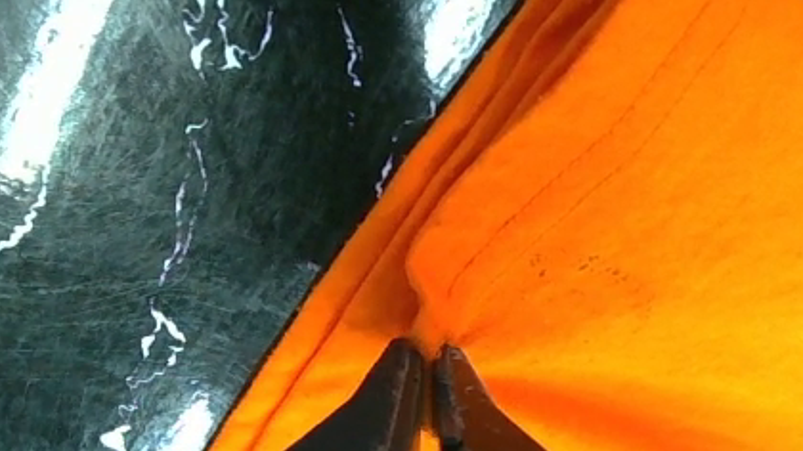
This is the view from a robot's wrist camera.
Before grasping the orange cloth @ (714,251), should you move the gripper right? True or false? true
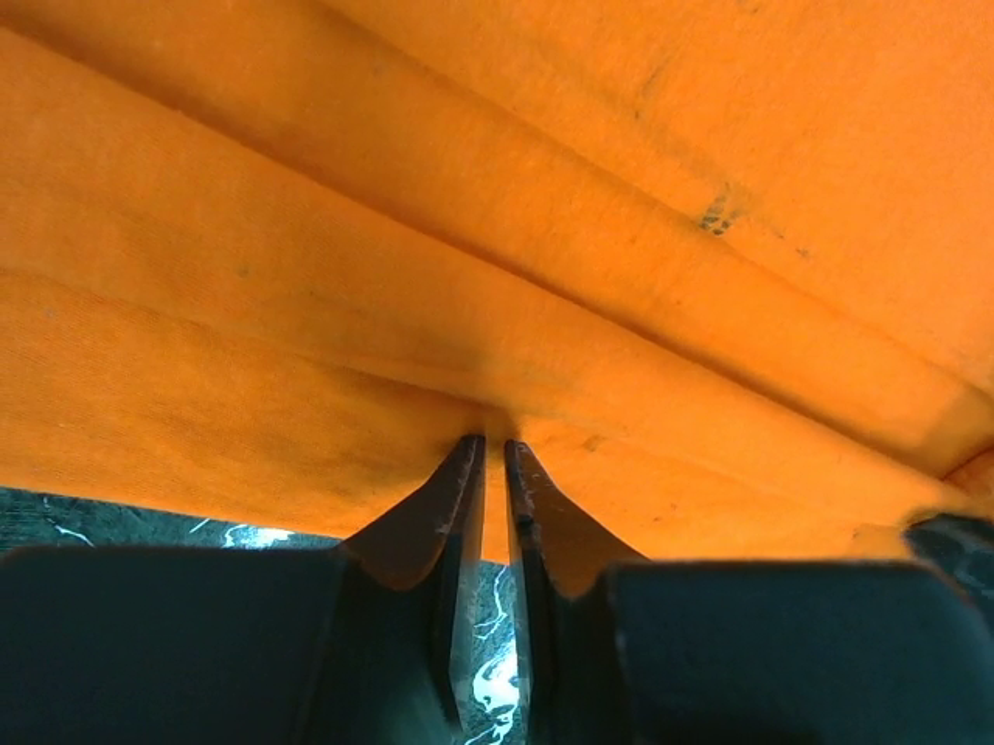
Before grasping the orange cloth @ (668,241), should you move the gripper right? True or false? true
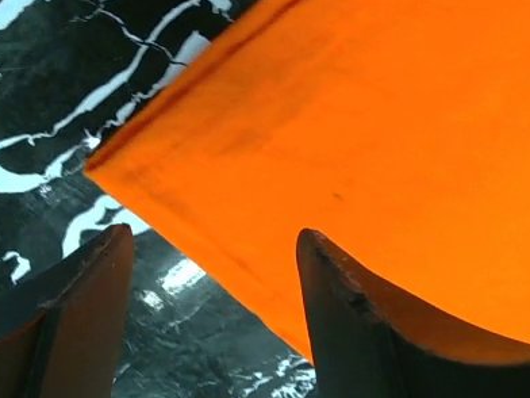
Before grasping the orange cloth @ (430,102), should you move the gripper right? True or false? true
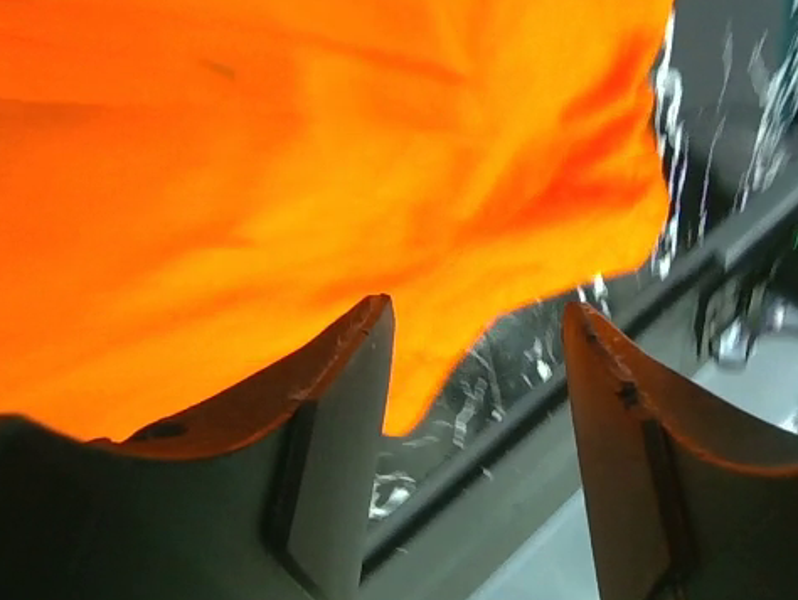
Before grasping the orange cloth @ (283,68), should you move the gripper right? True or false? false
